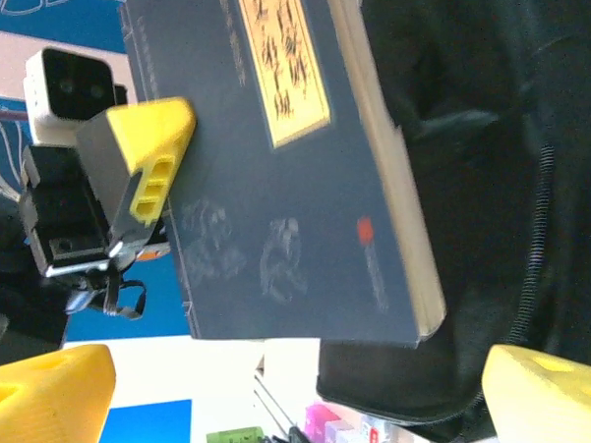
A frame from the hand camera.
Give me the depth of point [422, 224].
130mm
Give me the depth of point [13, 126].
624mm
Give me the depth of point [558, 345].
174mm
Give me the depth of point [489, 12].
214mm
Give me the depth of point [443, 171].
242mm
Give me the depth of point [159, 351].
719mm
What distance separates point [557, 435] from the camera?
69mm
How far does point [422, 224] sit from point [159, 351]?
703mm
